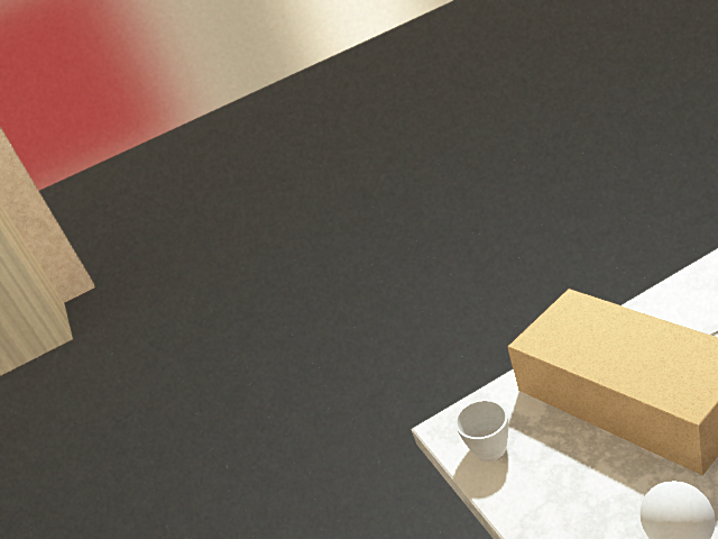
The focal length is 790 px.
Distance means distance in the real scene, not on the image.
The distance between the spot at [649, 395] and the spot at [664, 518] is 12.0 centimeters.
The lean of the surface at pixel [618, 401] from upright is 0 degrees.
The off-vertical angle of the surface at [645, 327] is 90 degrees.
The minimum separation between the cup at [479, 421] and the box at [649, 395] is 5.2 centimeters.
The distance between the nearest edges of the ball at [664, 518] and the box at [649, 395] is 4.1 centimeters.
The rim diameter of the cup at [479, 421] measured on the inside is 4.8 centimeters.
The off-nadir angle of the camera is 58 degrees.
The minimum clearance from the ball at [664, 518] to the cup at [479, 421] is 14.4 centimeters.
